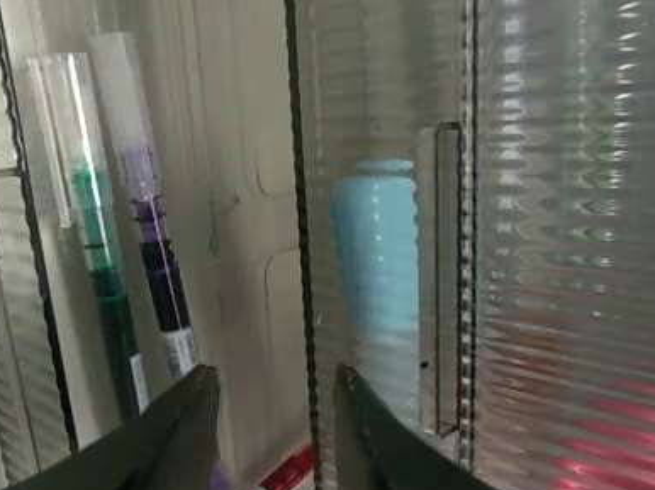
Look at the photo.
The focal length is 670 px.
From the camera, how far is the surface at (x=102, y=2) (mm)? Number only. 191
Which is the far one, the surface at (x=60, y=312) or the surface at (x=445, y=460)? surface at (x=60, y=312)
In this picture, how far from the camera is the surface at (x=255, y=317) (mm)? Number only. 242
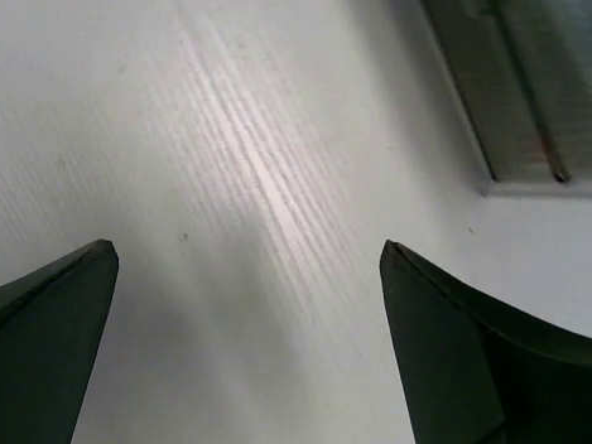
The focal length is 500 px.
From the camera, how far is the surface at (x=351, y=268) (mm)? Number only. 271
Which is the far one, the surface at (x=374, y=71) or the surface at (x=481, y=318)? surface at (x=374, y=71)
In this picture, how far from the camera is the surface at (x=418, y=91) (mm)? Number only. 272
